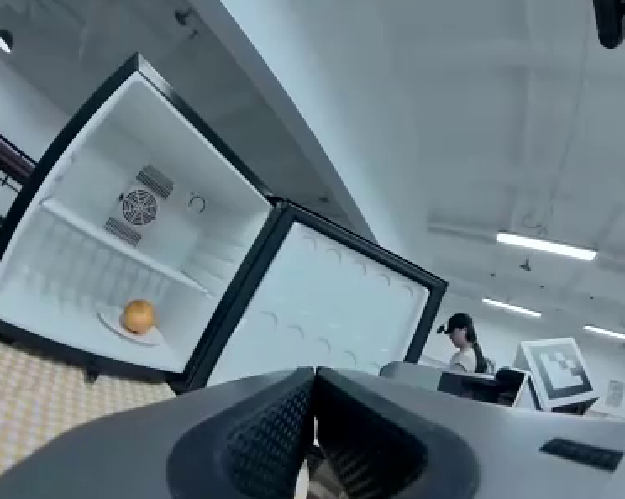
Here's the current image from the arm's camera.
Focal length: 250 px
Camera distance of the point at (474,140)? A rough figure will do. It's 95 in away.
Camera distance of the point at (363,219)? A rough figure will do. It's 95 in away.
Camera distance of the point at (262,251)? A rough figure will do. It's 20 in away.
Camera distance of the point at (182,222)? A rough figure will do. It's 23 in away.
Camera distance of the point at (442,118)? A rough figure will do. It's 94 in away.
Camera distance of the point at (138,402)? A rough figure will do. It's 13 in away.
